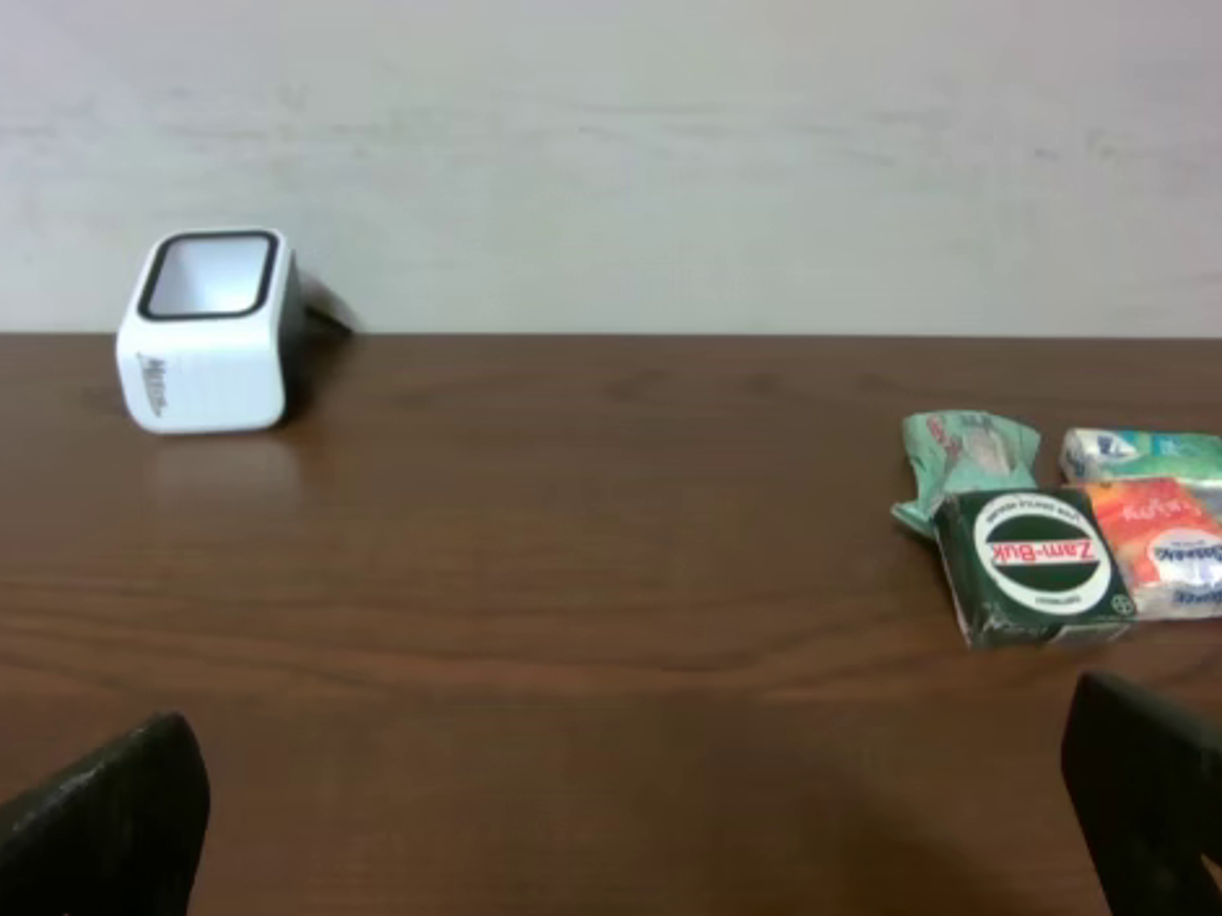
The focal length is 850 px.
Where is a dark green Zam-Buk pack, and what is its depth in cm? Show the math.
Location: (1026, 554)
Endpoints: (948, 571), (1111, 561)
Span in the image = √((1111 - 948)² + (571 - 561)²) = 163 px
Actual span ≈ 6.4 cm
Depth = focal length × actual span / span in the image = 850 × 6.4 / 163 = 33.4 cm
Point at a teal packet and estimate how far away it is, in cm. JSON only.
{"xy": [969, 445], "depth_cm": 42.1}
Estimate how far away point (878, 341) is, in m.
0.608
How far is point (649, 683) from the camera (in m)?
0.328
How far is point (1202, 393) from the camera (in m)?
0.541
